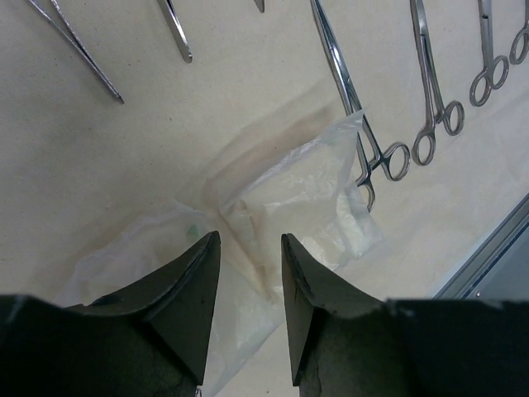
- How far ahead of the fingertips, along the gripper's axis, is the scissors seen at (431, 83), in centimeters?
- 14.5 centimeters
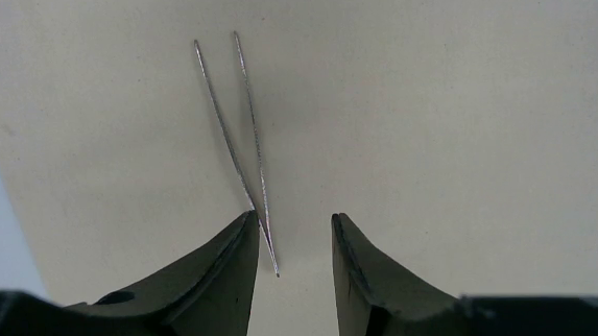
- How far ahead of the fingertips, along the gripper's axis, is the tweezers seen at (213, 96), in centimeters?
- 8.3 centimeters
